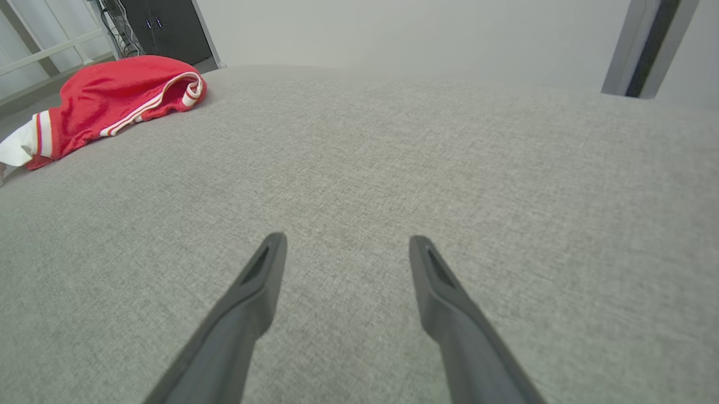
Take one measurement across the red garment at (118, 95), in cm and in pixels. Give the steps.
Physical size ≈ 17.6 cm
Edges: (36, 127), (192, 67)
Size in pixels = √((192 - 36)² + (127 - 67)²) = 167 px
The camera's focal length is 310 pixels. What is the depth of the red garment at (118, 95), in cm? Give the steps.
Depth = focal length × physical size / size in pixels = 310 × 17.6 / 167 = 32.7 cm
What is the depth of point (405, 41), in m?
0.606
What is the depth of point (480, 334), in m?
0.071
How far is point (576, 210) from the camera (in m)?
0.148
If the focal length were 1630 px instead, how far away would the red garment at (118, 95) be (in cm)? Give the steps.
Depth = focal length × physical size / size in pixels = 1630 × 17.6 / 167 = 171.8 cm
